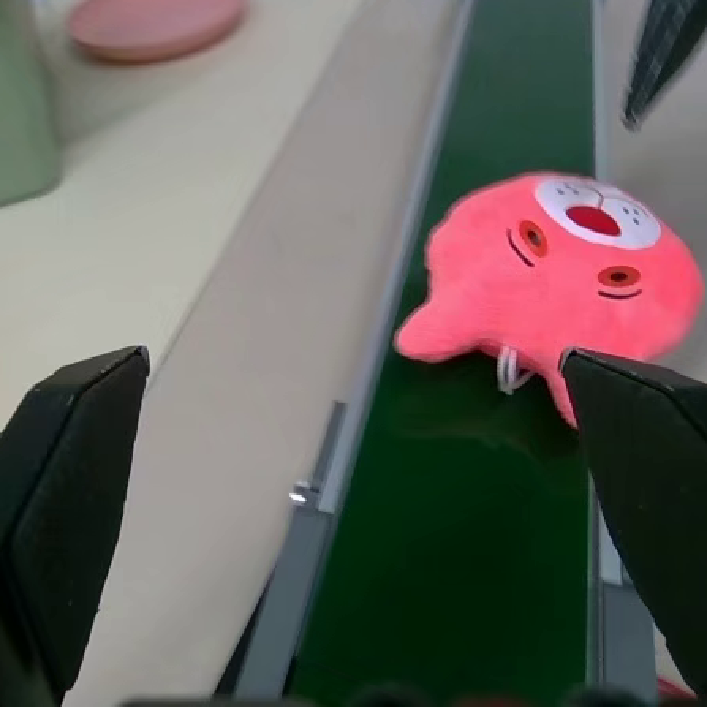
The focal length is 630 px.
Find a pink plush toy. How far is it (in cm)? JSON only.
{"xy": [548, 264], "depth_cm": 22.3}
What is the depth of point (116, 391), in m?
0.086
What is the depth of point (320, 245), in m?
0.410
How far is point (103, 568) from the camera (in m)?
0.080
